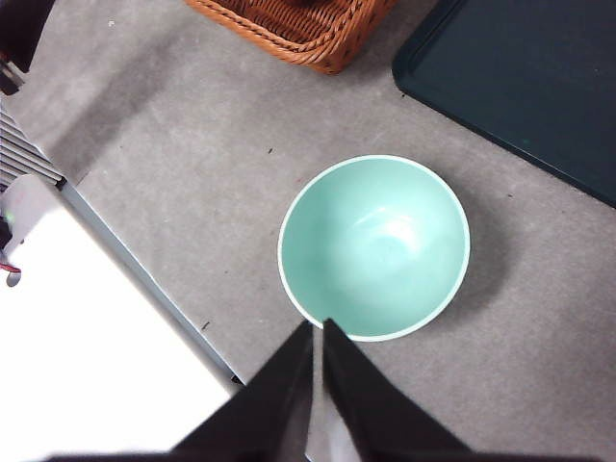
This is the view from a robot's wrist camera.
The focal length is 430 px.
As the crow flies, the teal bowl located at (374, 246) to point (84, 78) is 0.400 m.
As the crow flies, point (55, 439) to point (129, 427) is 0.076 m.
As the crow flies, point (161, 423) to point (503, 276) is 0.272 m.
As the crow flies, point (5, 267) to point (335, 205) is 0.343 m.
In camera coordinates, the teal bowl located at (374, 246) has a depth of 0.324 m.
